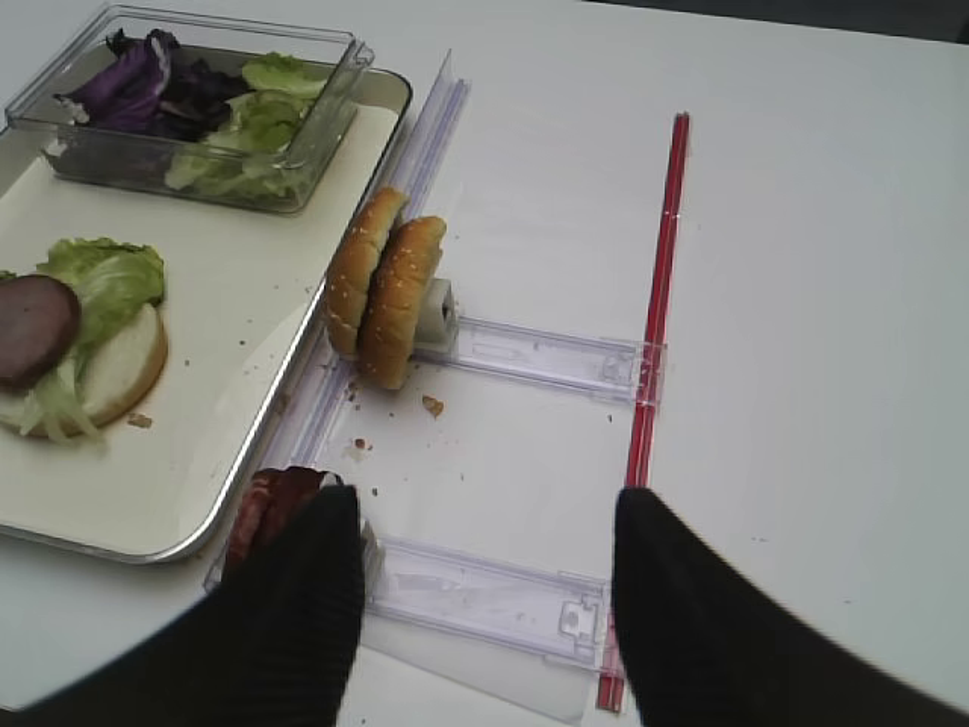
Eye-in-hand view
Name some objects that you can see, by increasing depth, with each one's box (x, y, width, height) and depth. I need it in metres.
- burger patty: [226, 466, 116, 107], 0.298 m
- red strip: [597, 114, 93, 599], 0.309 m
- clear plastic tray: [368, 538, 241, 131], 0.325 m
- round burger bun: [322, 188, 87, 169], 0.336 m
- round burger bun: [357, 217, 90, 172], 0.346 m
- burger patty: [0, 274, 80, 115], 0.373 m
- round burger bun: [62, 303, 106, 133], 0.384 m
- green lettuce: [12, 238, 153, 206], 0.395 m
- clear plastic tray: [415, 317, 247, 86], 0.402 m
- metal tray: [0, 70, 412, 493], 0.420 m
- clear plastic container: [6, 5, 368, 209], 0.470 m
- green lettuce: [165, 91, 144, 107], 0.481 m
- purple cabbage: [58, 30, 192, 111], 0.497 m
- green lettuce: [241, 53, 85, 47], 0.519 m

